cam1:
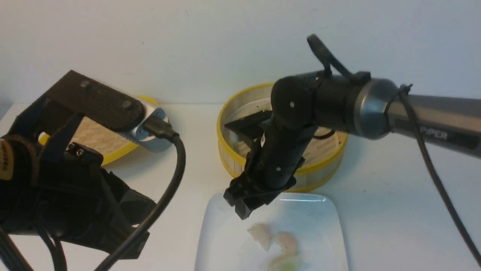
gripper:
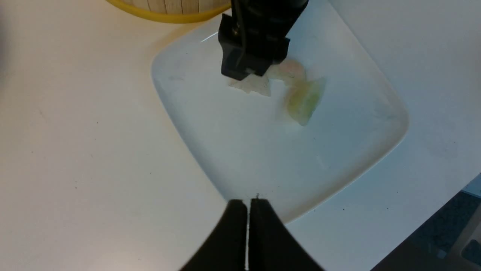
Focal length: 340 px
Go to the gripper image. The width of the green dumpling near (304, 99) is 1.4 in.
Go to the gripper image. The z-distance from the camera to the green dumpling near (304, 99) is 14.8 in.
